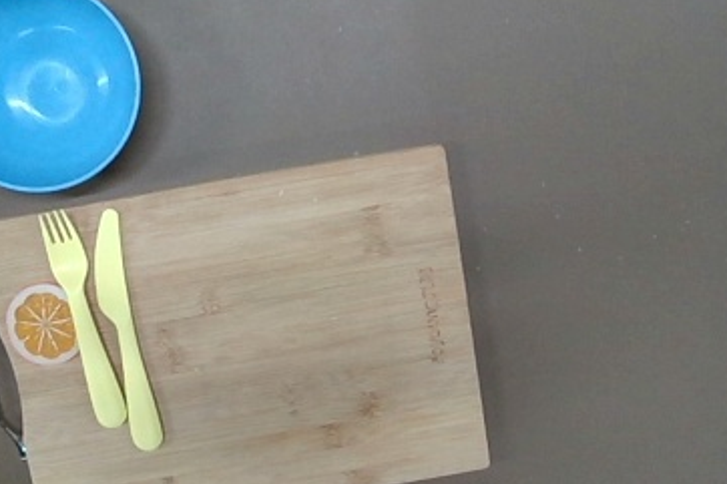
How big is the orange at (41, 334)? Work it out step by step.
Physical size ~ 5.5 cm
Opposite edges: (30, 288), (49, 364)
Size in pixels = sqrt((49 - 30)**2 + (364 - 288)**2) = 78 px
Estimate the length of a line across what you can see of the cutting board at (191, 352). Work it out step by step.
Physical size ~ 32.3 cm
Opposite edges: (17, 382), (466, 305)
Size in pixels = sqrt((466 - 17)**2 + (382 - 305)**2) = 456 px
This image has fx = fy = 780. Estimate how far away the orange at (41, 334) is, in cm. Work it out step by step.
Depth = focal length * physical size / size in pixels = 780 * 5.5 / 78 = 55.0 cm
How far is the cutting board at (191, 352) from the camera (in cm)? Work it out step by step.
Depth = focal length * physical size / size in pixels = 780 * 32.3 / 456 = 55.2 cm
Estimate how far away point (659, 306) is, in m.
0.564
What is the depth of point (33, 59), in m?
0.524
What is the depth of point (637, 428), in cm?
57.4
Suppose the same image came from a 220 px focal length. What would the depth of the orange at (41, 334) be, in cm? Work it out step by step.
Depth = focal length * physical size / size in pixels = 220 * 5.5 / 78 = 15.5 cm
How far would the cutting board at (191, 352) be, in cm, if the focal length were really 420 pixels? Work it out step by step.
Depth = focal length * physical size / size in pixels = 420 * 32.3 / 456 = 29.7 cm
